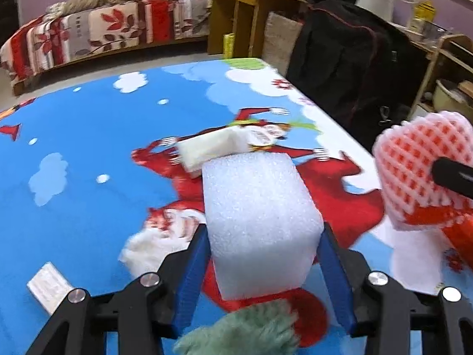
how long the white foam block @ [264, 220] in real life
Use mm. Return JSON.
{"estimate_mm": 79}

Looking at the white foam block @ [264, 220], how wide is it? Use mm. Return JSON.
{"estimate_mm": 51}

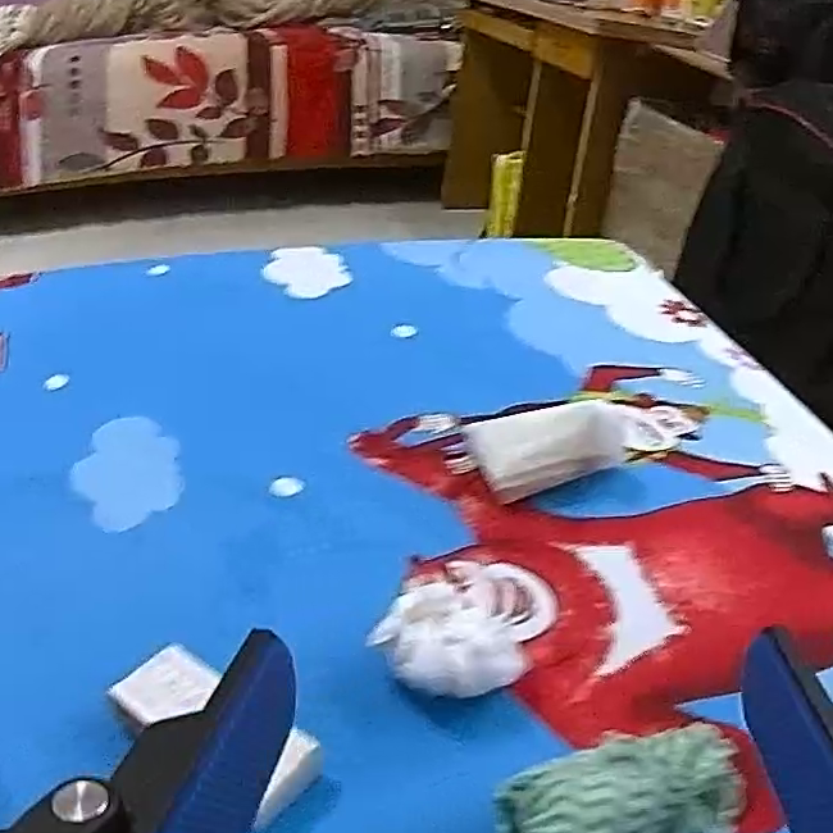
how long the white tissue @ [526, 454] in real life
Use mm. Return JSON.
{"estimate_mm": 70}

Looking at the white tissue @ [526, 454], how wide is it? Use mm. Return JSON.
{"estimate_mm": 36}

